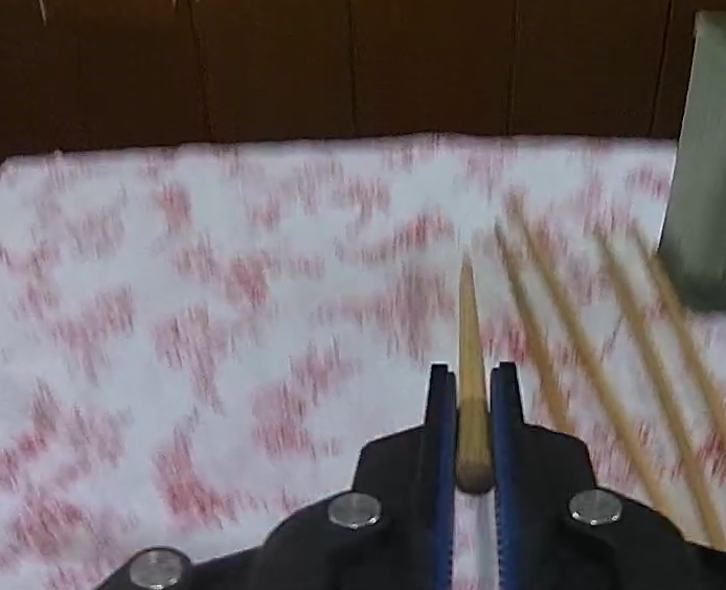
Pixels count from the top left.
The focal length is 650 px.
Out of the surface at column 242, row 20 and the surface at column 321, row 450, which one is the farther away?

surface at column 242, row 20

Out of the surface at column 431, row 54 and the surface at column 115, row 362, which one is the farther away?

surface at column 431, row 54

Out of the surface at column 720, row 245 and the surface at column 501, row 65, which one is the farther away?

surface at column 501, row 65

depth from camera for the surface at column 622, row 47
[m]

1.4

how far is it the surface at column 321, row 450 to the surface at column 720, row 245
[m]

0.2

